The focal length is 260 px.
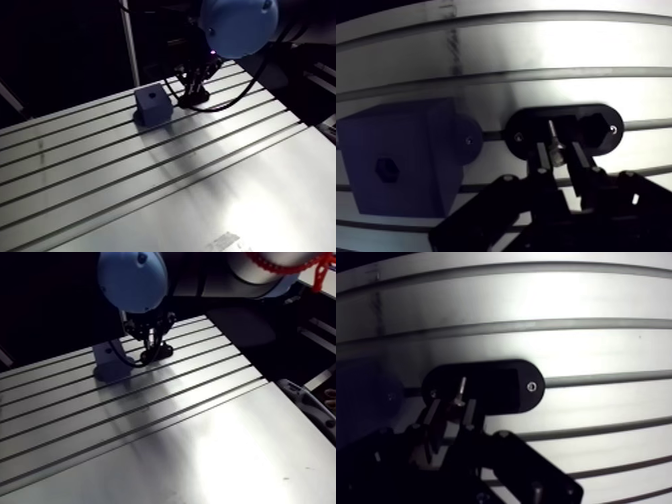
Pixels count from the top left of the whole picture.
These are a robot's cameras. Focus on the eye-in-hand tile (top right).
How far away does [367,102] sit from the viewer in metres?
0.220

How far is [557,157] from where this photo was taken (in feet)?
0.582

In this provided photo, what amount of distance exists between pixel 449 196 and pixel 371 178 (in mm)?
58

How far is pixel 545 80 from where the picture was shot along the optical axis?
8.28 inches

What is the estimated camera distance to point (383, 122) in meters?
0.151

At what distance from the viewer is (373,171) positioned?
0.525 ft

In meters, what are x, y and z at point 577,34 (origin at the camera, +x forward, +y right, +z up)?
(0.199, 0.061, 0.077)

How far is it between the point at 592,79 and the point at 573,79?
17 mm

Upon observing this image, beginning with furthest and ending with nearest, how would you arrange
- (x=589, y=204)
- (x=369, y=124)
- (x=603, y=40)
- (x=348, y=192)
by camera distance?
(x=348, y=192), (x=603, y=40), (x=369, y=124), (x=589, y=204)

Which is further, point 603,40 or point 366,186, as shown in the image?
point 603,40

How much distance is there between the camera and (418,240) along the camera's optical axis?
10.08 inches

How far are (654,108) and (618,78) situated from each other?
0.161ft

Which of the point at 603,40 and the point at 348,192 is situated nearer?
the point at 603,40

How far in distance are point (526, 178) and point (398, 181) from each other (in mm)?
86

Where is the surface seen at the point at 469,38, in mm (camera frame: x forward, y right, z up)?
(204, -29, 73)

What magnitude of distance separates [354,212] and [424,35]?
0.214m

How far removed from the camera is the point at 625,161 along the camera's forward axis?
0.224 metres

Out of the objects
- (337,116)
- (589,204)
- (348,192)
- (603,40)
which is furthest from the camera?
(348,192)

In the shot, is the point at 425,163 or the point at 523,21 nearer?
the point at 425,163

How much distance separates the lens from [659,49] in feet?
0.649

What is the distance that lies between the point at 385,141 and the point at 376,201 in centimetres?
4.9

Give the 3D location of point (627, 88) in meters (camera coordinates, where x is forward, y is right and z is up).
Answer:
(0.208, 0.109, 0.033)

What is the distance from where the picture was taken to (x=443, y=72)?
0.211 m
